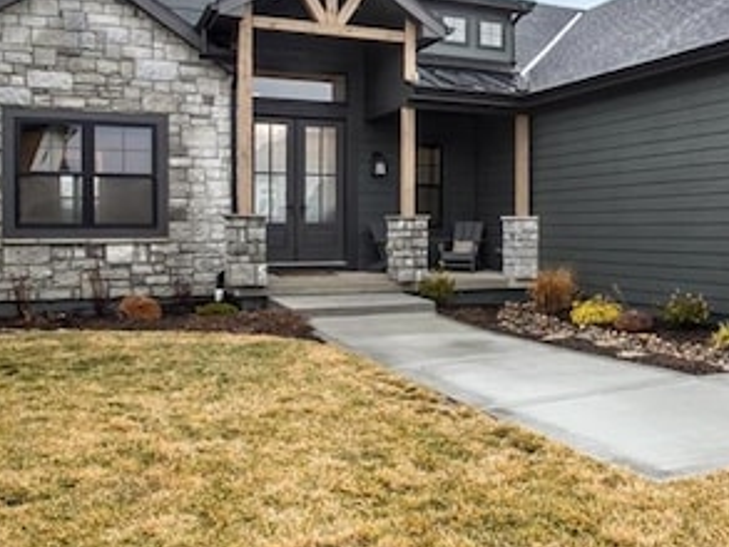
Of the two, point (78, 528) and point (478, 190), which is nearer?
point (78, 528)

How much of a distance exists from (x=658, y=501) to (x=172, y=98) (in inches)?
376

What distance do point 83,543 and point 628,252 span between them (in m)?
8.49

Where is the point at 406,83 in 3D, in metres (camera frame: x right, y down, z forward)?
(0.63, -2.79, 11.85)

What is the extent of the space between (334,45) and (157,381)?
309 inches

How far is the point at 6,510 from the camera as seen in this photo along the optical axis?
4.40 meters

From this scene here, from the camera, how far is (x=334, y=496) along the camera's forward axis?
4.32m

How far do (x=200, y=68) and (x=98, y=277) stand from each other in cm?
318

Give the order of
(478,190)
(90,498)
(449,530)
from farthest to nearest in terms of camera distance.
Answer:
1. (478,190)
2. (90,498)
3. (449,530)

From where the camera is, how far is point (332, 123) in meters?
13.5

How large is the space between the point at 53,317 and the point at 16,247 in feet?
3.47

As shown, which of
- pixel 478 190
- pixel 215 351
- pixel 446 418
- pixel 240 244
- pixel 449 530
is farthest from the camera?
pixel 478 190

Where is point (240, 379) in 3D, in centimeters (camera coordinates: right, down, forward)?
(-96, 83, 695)

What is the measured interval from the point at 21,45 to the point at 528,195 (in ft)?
24.5

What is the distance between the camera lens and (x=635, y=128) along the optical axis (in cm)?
1054

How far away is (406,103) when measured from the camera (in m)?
12.0

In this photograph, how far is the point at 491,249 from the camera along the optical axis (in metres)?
14.3

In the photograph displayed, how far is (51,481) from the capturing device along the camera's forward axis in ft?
15.7

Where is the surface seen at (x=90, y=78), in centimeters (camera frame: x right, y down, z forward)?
(-359, -265, 1154)

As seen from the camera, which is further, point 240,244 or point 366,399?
point 240,244

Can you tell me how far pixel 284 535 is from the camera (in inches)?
152

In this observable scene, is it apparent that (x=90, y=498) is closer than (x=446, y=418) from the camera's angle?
Yes

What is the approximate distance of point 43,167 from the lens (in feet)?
38.0
